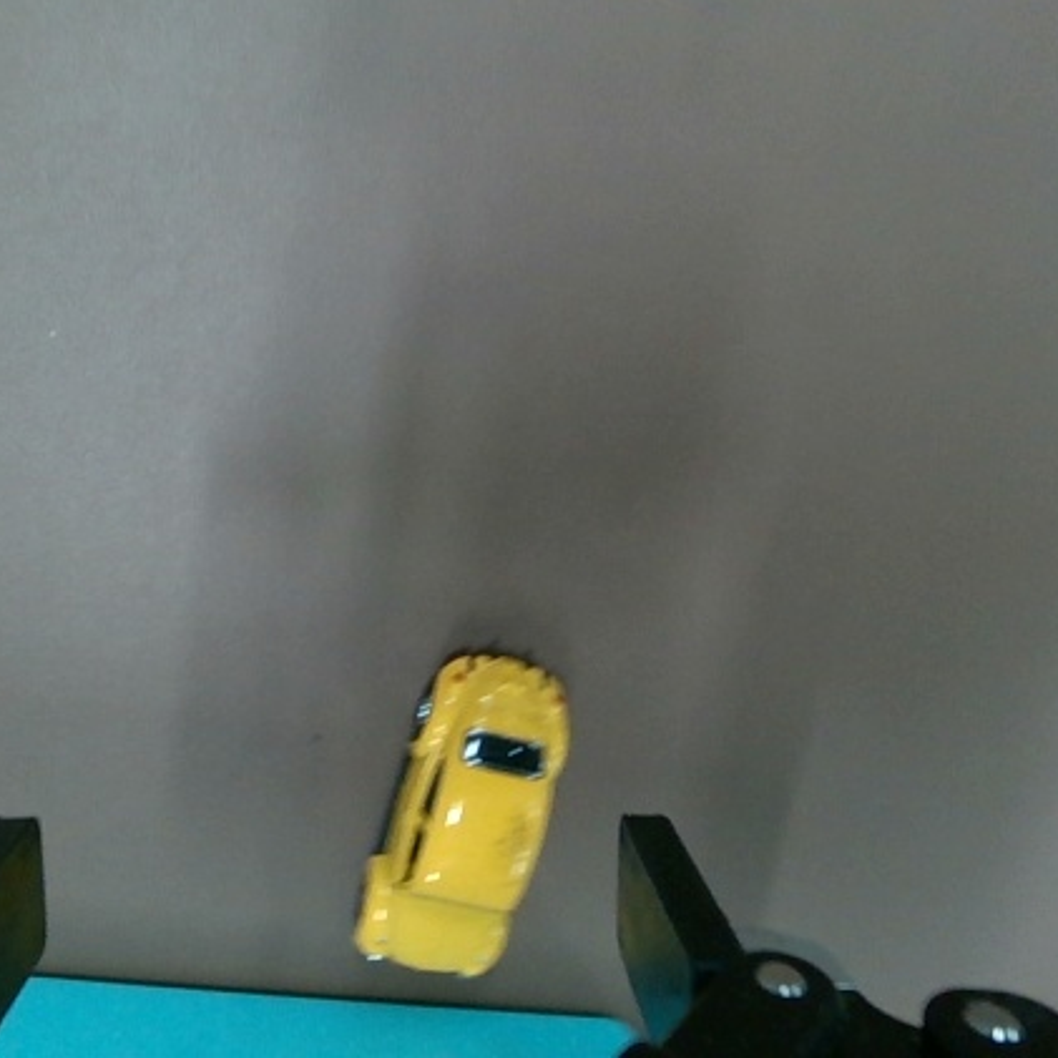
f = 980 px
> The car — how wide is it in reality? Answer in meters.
0.042
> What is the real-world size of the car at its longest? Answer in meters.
0.092
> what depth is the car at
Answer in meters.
0.264
